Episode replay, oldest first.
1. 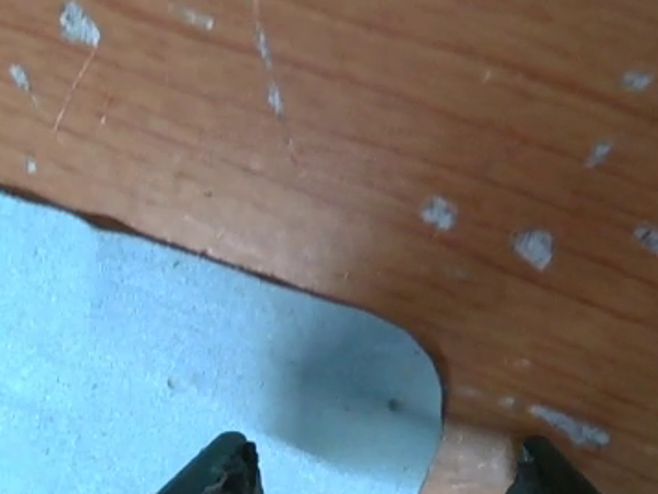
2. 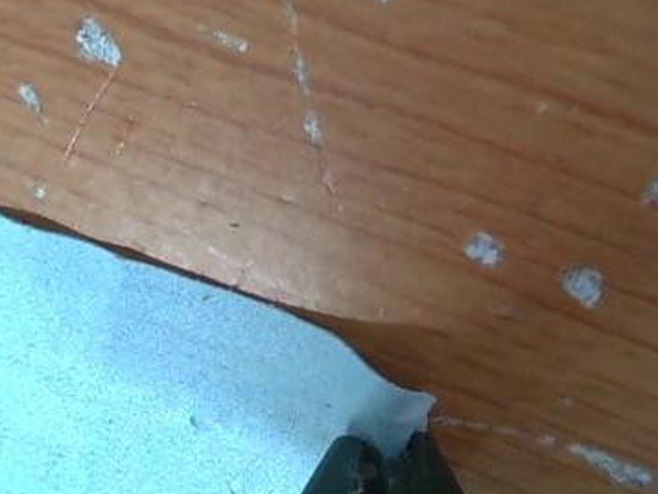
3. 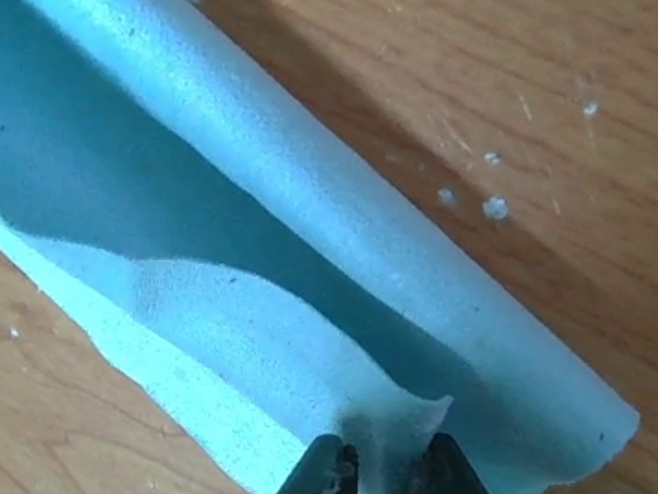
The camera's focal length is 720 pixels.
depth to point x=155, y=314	9.9 centimeters
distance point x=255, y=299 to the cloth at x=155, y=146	2.5 centimeters
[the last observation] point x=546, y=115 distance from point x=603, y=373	3.4 centimeters
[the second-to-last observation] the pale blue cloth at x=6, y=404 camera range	11.1 centimeters
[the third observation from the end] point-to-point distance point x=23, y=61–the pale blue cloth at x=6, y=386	5.3 centimeters
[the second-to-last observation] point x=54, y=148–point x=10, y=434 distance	4.7 centimeters
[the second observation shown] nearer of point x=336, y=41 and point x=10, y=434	point x=336, y=41
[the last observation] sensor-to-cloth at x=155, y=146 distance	9.8 centimeters
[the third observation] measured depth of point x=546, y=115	8.8 centimeters
